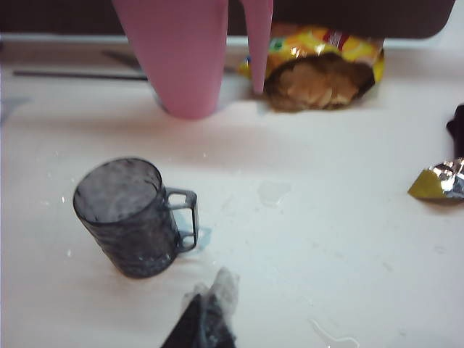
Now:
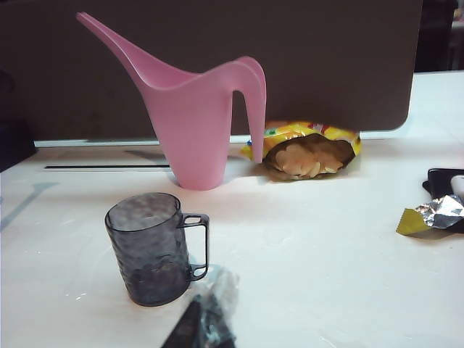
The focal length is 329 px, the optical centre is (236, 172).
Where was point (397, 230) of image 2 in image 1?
[409, 192]
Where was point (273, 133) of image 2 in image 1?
[279, 46]
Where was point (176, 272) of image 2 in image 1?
[163, 249]
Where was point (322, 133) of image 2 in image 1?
[339, 51]
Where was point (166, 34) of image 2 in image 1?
out of view
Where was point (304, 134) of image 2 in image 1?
[316, 52]
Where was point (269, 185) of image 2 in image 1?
[270, 116]
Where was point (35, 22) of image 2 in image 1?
out of view
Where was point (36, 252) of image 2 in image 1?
[13, 199]
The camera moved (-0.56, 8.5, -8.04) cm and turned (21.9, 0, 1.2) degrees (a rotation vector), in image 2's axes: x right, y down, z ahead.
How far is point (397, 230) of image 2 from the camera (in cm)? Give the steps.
In image 1: (409, 192)
Lens distortion: small
Without the rotation = (409, 192) rotated by (-21.9, 0, -1.2) degrees = (429, 324)
Shift in y = 324 - 230 = 94 px
Pixels from centre = 324 - 172 = 152 px
Depth = (focal length * move down - pixels from centre * move ahead) / shift = (329 * 8.5 - 152 * (-8.04)) / 94 = (2796.5 - (-1222.08)) / 94 = 4018.58 / 94 = 42.8 cm
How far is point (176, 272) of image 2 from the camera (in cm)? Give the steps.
In image 1: (163, 249)
Lens distortion: small
Without the rotation = (163, 249) rotated by (-21.9, 0, -1.2) degrees = (153, 405)
Shift in y = 405 - 272 = 133 px
Pixels from centre = 405 - 172 = 233 px
Depth = (focal length * move down - pixels from centre * move ahead) / shift = (329 * 8.5 - 233 * (-8.04)) / 133 = (2796.5 - (-1873.32)) / 133 = 4669.82 / 133 = 35.1 cm
